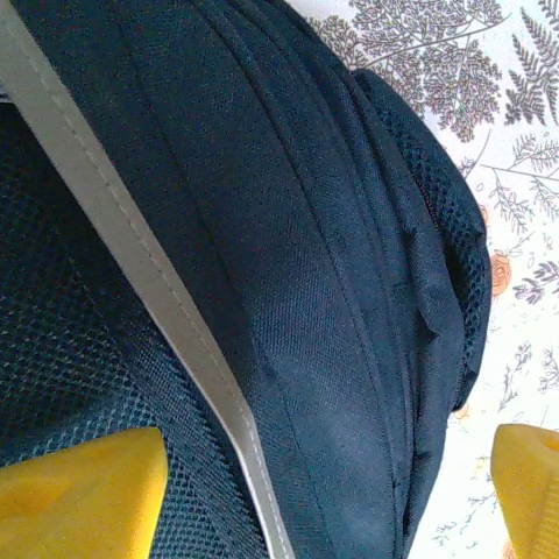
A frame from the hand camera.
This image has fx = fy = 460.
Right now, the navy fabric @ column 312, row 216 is 5.7 cm from the gripper tips.
